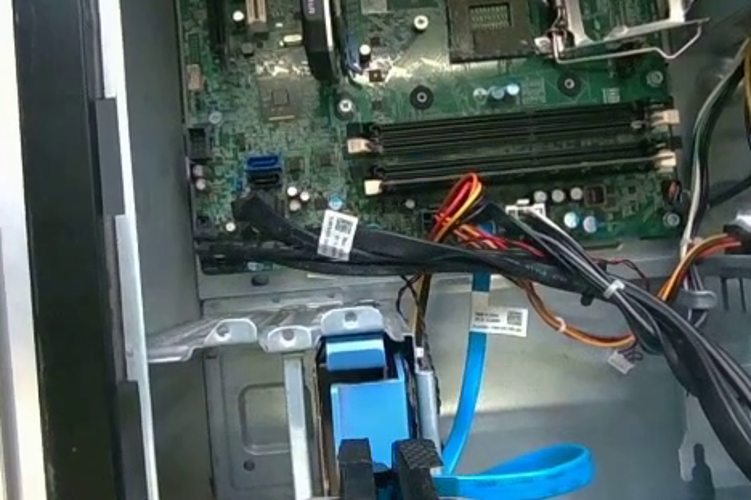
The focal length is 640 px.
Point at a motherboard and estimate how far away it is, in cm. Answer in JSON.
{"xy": [373, 53], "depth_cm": 32.4}
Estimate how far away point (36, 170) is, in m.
0.165
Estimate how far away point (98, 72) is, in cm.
17.1
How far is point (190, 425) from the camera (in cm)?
29.2
